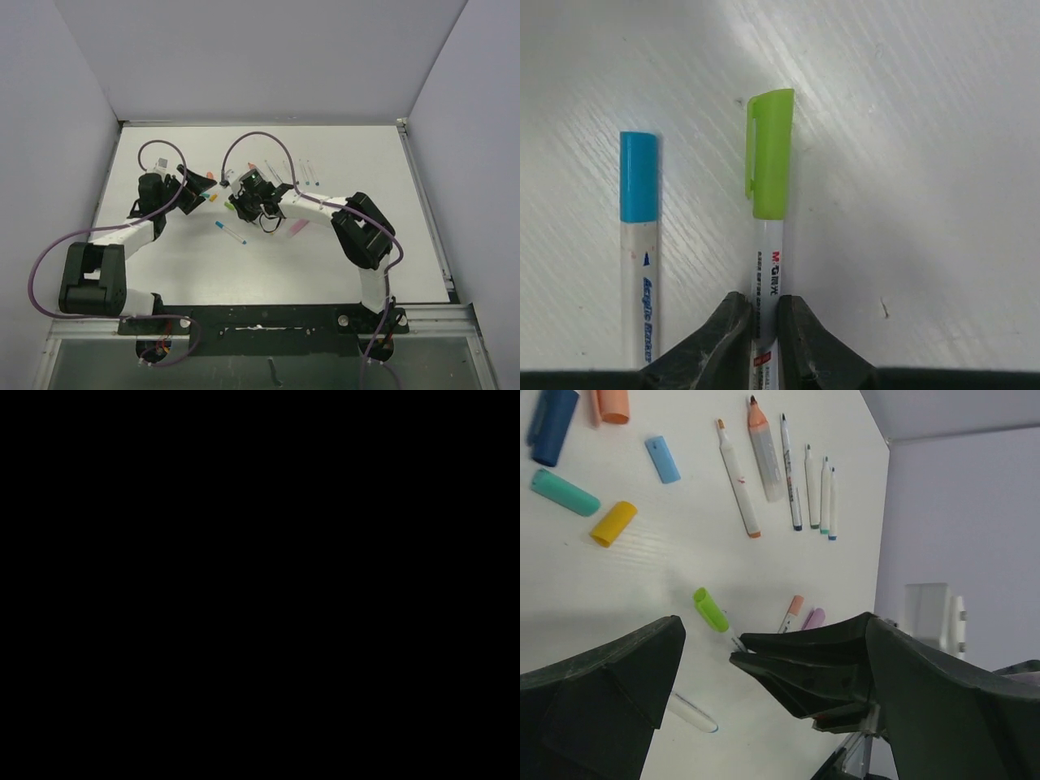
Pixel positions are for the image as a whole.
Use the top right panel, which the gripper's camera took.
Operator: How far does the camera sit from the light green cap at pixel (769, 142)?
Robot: approx. 131 mm
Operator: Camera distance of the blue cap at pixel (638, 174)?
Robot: approx. 139 mm
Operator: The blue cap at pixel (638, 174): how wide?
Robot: approx. 12 mm
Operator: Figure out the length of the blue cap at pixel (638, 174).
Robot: approx. 30 mm
